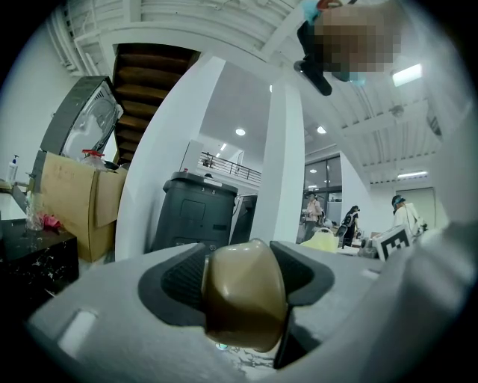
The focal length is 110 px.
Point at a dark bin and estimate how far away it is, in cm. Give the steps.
Pixel: (198, 206)
Edges: (161, 209), (231, 221)
Span in pixels = √((231 − 161)² + (221 − 209)²) = 71 px
Physical span ≈ 51.6 cm
Distance = focal length × physical span / span in pixels = 110 × 51.6 / 71 = 79.9 cm
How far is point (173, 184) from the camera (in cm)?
70.2
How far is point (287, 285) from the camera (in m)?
0.063
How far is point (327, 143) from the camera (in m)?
4.444
